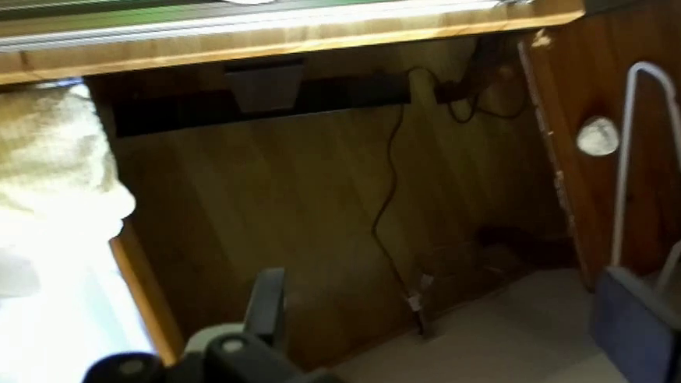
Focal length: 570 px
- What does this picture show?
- A tilted indoor view of a wood-paneled area with a dark cord hanging down it, a bright patch with pale fabric at the left, and a bent light-colored metal tube at the right.
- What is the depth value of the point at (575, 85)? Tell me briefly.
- About 93 cm from the camera.
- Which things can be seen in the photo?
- Wood panels, dark cord, pale fabric, bent metal tube, round white object, black gripper parts
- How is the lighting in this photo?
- Uneven: overexposed at left, dim in the middle
